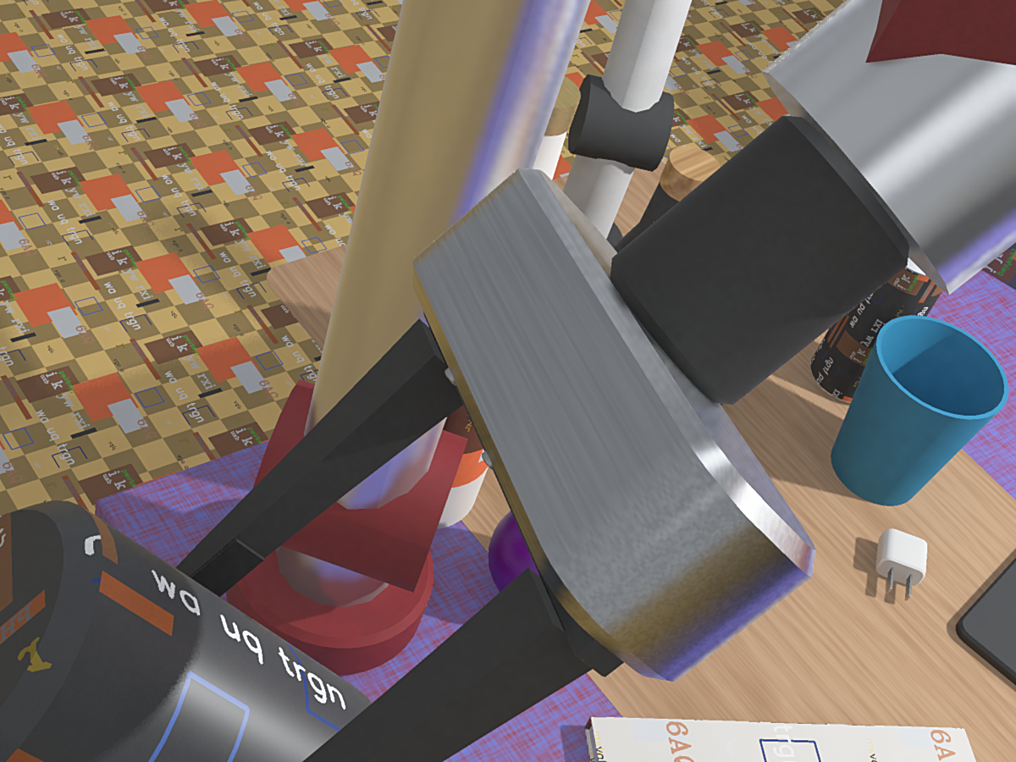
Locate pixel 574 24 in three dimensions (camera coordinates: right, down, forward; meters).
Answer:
(0.024, -0.127, 0.556)

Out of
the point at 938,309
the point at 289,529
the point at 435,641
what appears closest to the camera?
the point at 289,529

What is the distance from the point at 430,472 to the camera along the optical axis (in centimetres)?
78.2

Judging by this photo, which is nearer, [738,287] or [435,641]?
[738,287]

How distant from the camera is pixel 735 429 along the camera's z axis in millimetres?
359

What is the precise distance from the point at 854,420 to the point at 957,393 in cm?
7.7

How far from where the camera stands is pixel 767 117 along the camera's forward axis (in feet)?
8.148

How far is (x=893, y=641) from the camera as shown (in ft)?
3.188

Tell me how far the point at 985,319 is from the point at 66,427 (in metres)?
0.986

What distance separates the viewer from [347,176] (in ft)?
6.939

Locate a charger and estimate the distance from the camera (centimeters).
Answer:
(901, 559), 99.5 centimeters

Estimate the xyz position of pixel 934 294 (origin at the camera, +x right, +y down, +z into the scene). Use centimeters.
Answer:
(28.3, -5.8, 103.7)

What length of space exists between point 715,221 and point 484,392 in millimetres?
64

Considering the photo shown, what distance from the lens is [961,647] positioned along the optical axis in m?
0.983

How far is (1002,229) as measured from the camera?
0.335m

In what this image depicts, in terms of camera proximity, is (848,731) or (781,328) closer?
(781,328)

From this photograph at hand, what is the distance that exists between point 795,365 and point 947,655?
0.811 ft

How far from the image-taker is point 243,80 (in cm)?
220.0
